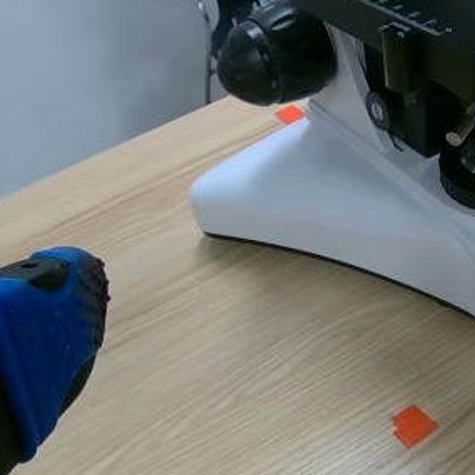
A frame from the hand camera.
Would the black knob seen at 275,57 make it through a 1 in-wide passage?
no
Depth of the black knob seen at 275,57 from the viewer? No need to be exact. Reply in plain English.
The camera sees the black knob seen at 275,57 at a depth of 14 in.
